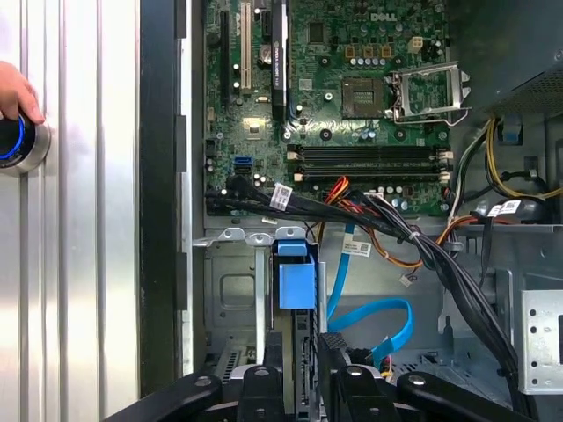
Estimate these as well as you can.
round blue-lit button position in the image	(19, 145)
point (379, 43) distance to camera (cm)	35.2
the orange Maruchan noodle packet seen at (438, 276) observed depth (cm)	Orange Maruchan noodle packet not found
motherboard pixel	(352, 105)
